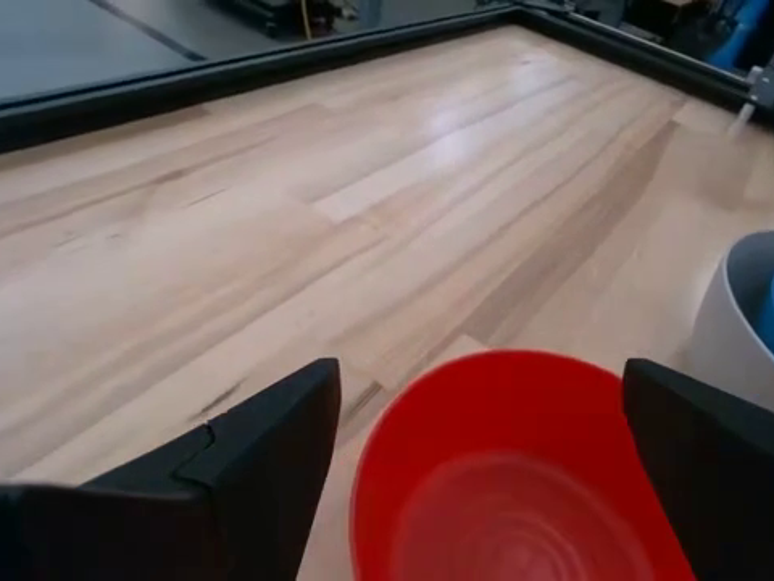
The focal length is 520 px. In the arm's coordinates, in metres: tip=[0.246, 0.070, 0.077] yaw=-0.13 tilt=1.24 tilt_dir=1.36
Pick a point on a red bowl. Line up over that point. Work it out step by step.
Red bowl: at (507, 470)
Going straight down, the gripper lands at: (406, 566)
Error right in the picture ≈ 0.036 m
Error up in the picture ≈ 0.038 m
Picture right, in the arm's axes = (cos(yaw), sin(yaw)) = (cos(-0.13), sin(-0.13)) = (0.992, -0.130)
Picture up, in the arm's axes = (-sin(yaw), cos(yaw)) = (0.130, 0.992)
Move = error right · picture right + error up · picture up = 0.036 · (0.992, -0.130) + 0.038 · (0.130, 0.992) = (0.041, 0.033) m
Target = tip + move = (0.246, 0.070) + (0.041, 0.033) = (0.287, 0.103) m
Distance to move = √(0.041² + 0.033²) = 0.053 m
Lined up before the move (within 0.02 m)? 0.053 ≥ 0.02, so no
